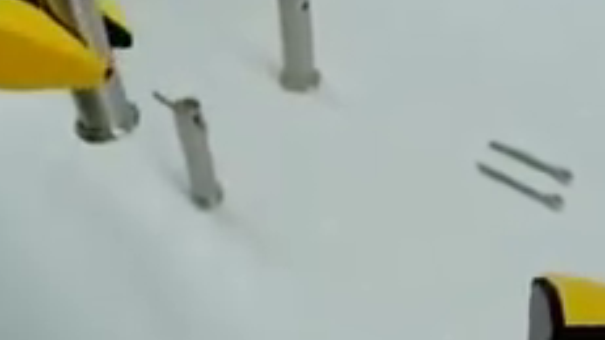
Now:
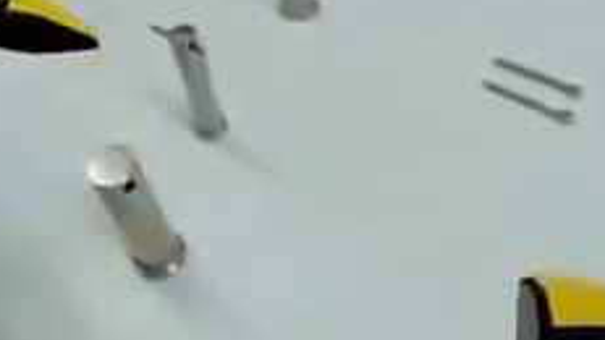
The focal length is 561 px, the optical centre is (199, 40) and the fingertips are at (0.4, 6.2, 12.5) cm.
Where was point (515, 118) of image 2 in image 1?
[507, 202]
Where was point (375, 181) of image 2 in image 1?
[367, 261]
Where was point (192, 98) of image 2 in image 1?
[191, 168]
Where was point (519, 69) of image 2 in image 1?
[513, 153]
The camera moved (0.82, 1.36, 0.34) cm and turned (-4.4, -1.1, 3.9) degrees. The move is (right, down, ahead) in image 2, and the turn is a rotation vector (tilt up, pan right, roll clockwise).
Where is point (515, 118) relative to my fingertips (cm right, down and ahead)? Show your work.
Match in image 1: (507, 202)
Lens distortion: too large to triangulate
Depth ≈ 24.0 cm
Right of the camera ≈ 15.3 cm
Down from the camera ≈ 3.8 cm
Offset = (right, down, depth) - fingertips = (15.3, 3.8, 24.0) - (0.4, 6.2, 12.5) = (14.9, -2.4, 11.5) cm
If I closed now, would that point be between the fingertips? no
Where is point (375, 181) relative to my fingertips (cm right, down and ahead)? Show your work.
Match in image 1: (367, 261)
Lens distortion: too large to triangulate
Depth ≈ 23.5 cm
Right of the camera ≈ 7.8 cm
Down from the camera ≈ 6.3 cm
Offset = (right, down, depth) - fingertips = (7.8, 6.3, 23.5) - (0.4, 6.2, 12.5) = (7.4, 0.1, 11.0) cm
If I closed now, would that point be between the fingertips? no
